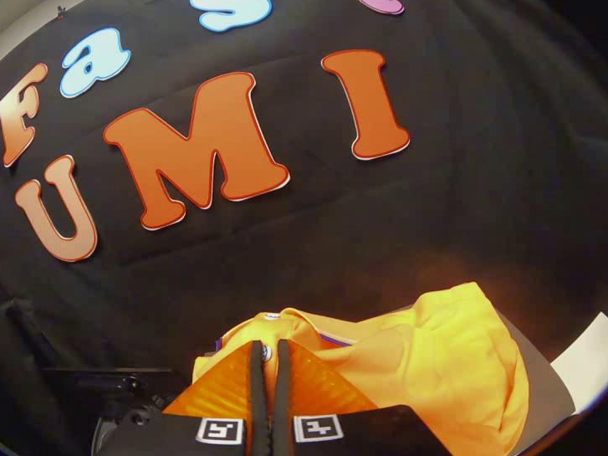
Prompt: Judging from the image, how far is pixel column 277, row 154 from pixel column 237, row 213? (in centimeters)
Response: 18.5 cm.

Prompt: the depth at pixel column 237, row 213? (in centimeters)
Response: 62.0 cm.

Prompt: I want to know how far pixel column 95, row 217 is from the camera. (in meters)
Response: 0.563 m.

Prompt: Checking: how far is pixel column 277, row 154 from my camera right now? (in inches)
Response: 23.1 in.

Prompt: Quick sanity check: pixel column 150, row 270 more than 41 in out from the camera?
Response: No.

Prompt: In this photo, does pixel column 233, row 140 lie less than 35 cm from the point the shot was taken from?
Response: No.

